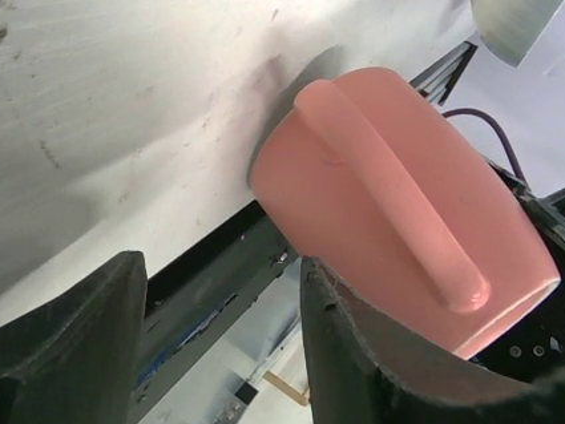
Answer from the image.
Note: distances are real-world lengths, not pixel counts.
<question>Now find how far point column 375, row 184 is from point column 463, row 4. A rough figure will do.</question>
<answer>353 mm</answer>
<question>I need to know if point column 463, row 4 is closer than 240 mm to the camera. Write 1 for yes and 0 for no.</question>
<answer>0</answer>
<question>Please report the distance between the lens and point column 375, row 184. A rough figure will do.</question>
<answer>186 mm</answer>
<question>Distance from camera: which is greater, point column 317, row 134 or point column 226, row 366?</question>
<answer>point column 226, row 366</answer>
<question>I'm trying to tell which is farther from the camera, point column 394, row 84 or point column 380, row 344.</question>
<answer>point column 394, row 84</answer>
<question>At what distance from the camera does point column 71, row 334 appear? A rough figure will do.</question>
<answer>88 mm</answer>
<question>Next, the distance between point column 71, row 334 and point column 317, row 134. A rough figure will do.</question>
<answer>127 mm</answer>
